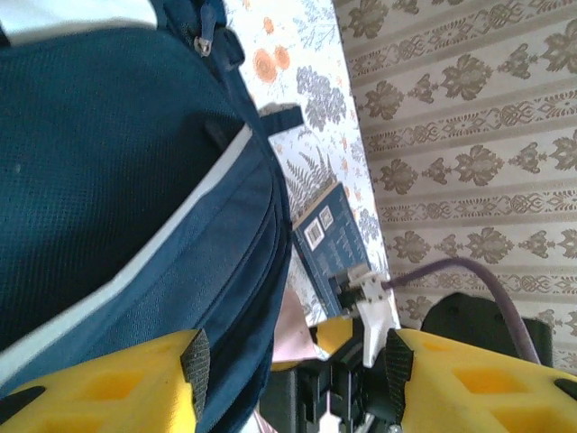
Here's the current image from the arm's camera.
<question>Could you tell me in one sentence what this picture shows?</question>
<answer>A gripper with yellow fingers is beside a dark blue bag with pale trim, on a floral-patterned surface with a cable and other small items nearby, next to patterned wallpaper.</answer>
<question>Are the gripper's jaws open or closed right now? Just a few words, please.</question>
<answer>They are open.</answer>
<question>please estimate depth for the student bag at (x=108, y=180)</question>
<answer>~18.5 centimetres</answer>
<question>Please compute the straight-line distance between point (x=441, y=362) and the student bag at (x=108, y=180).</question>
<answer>~17.8 centimetres</answer>
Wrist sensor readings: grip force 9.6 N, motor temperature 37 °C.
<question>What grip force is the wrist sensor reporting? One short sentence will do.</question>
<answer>The grip force is 9.6 N.</answer>
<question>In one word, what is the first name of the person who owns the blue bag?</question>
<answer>Unknown</answer>
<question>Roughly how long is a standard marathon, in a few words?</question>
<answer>About 42.2 kilometres</answer>
